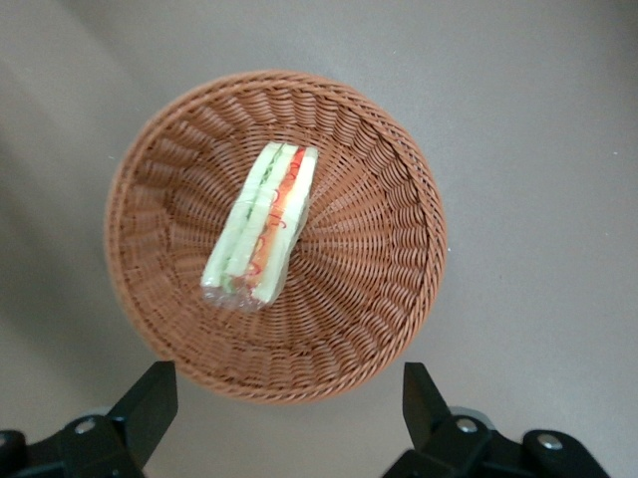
estimated depth of the sandwich near <260, 226>	0.28 m.
the point at <556, 427> z-depth	0.43 m.
measured depth of the point at <77, 159>	0.37 m.
the point at <515, 17> z distance from camera	0.35 m.
